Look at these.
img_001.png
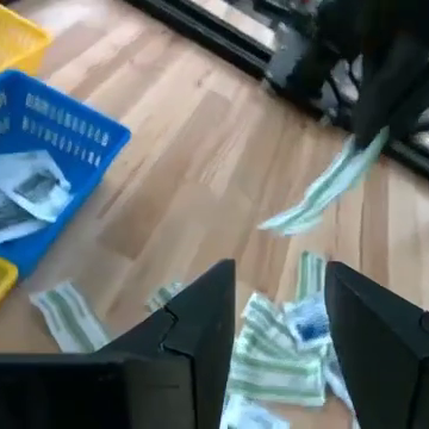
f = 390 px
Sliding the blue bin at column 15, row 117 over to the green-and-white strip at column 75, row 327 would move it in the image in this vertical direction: down.
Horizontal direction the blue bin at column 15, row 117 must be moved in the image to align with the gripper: right.
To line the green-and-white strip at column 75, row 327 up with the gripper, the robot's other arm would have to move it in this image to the right.
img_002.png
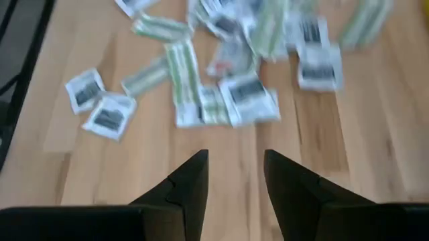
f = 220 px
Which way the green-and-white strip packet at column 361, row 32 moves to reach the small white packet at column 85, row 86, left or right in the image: left.
